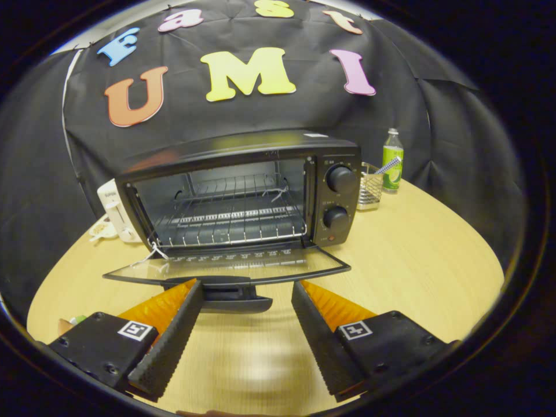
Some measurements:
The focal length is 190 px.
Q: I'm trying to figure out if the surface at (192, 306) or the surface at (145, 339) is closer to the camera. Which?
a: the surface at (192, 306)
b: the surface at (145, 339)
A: b
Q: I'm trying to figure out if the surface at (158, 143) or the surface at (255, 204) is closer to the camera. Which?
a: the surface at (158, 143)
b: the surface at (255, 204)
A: b
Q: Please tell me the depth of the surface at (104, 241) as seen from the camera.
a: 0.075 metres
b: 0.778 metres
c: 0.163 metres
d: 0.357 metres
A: d
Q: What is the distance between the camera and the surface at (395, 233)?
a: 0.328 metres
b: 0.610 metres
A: a
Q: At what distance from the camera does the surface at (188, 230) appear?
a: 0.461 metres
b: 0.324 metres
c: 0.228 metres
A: b
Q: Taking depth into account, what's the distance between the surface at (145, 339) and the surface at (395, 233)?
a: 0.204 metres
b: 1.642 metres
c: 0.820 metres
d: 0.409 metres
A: d
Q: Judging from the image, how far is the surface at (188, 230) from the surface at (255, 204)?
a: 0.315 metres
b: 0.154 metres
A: b
